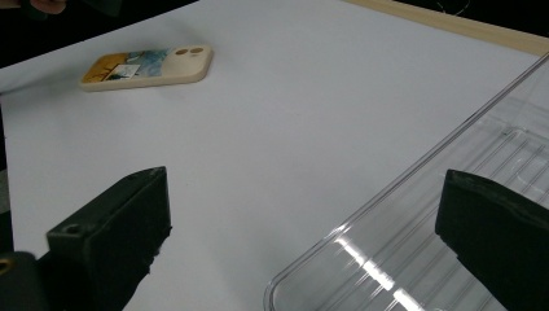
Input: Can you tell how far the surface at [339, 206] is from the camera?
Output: 20.8 centimetres
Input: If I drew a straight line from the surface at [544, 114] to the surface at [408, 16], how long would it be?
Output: 22.6 centimetres
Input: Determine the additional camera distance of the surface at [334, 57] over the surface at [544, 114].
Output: 10.5 centimetres
